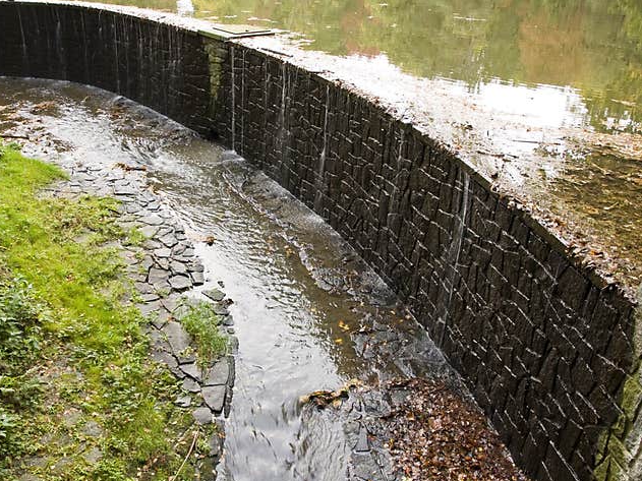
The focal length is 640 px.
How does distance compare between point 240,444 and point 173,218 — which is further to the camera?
point 173,218

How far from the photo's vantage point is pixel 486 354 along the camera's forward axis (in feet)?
16.9

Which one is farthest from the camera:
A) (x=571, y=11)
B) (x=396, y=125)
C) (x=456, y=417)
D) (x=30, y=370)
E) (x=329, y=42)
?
(x=571, y=11)

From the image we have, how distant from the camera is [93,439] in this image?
13.1 ft

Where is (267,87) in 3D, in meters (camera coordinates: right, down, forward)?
(-0.76, -2.12, 9.01)

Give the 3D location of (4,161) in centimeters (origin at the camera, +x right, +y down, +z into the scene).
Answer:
(-391, -98, 771)

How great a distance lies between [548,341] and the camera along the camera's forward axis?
440cm

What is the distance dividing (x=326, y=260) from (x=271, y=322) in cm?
133

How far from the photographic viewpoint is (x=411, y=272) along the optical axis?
636cm

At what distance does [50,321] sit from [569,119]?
646 centimetres

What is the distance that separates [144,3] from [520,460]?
15.3 meters

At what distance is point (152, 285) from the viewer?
5863 mm

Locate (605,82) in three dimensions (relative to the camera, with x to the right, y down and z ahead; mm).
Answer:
(4406, -2440, 10448)

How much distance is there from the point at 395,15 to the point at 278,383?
11711mm

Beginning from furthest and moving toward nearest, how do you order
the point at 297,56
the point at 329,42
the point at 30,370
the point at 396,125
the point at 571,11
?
the point at 571,11
the point at 329,42
the point at 297,56
the point at 396,125
the point at 30,370

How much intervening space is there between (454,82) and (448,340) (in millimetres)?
5215

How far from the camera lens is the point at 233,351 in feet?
18.2

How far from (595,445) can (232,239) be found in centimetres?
461

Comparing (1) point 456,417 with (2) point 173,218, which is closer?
(1) point 456,417

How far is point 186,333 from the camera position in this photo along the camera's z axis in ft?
17.6

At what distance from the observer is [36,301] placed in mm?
4995

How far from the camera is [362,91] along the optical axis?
7.35 metres

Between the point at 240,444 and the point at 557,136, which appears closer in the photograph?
the point at 240,444
